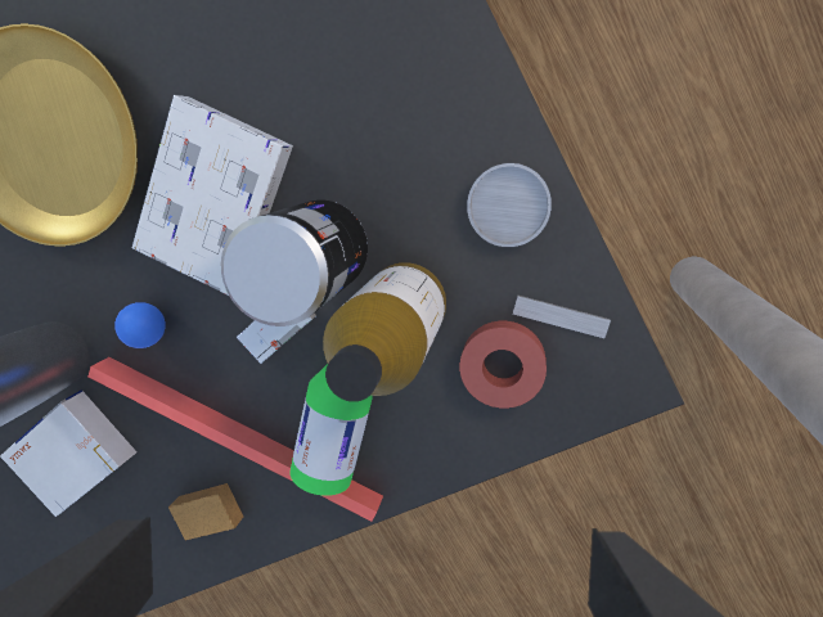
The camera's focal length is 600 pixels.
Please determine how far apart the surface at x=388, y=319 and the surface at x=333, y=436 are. 15 cm
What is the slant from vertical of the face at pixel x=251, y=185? 90 deg
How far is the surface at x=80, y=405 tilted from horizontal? 90 deg
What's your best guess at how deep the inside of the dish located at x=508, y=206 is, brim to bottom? 1 cm
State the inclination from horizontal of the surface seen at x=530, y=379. 0 deg
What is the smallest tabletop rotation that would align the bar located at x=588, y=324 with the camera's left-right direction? 13 deg
